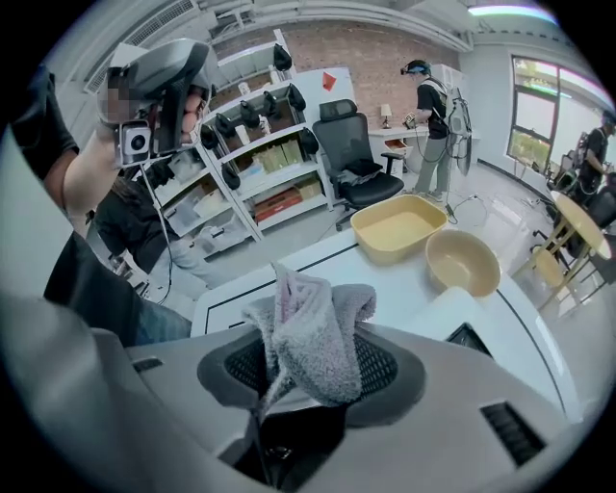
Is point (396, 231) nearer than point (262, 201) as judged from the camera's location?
Yes

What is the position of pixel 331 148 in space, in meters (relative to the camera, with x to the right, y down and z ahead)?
(0.193, -0.916, 1.175)

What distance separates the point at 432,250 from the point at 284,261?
0.274 metres

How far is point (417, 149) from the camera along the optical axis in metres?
1.809

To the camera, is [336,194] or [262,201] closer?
[336,194]

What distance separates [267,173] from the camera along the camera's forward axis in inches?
63.18

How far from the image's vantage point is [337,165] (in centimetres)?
124.7

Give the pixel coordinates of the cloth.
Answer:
(314,333)

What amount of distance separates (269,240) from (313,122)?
4.560ft

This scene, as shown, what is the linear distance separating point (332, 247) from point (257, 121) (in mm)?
1461

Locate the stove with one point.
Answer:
(452,314)

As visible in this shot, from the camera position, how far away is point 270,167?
1.572m

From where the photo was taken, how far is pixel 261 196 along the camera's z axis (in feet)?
6.639

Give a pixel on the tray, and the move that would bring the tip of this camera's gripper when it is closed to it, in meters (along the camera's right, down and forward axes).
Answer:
(400, 226), offset (0.199, -0.100, 0.173)

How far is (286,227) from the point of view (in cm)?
187.8

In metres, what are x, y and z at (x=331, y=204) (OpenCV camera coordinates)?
(0.272, -0.570, 1.825)

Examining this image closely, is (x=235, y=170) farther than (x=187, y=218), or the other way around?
(x=235, y=170)

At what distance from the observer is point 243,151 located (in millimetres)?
1185

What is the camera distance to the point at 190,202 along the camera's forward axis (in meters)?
1.425

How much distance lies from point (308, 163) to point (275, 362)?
5.930ft
